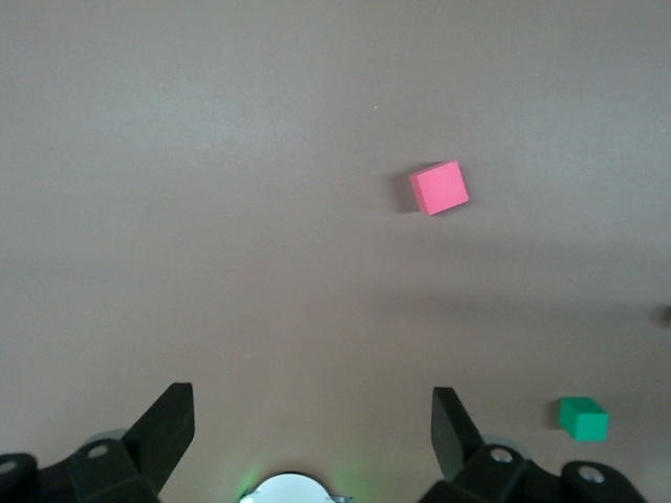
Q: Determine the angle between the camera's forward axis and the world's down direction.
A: about 11°
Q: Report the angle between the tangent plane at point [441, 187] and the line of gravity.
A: about 90°
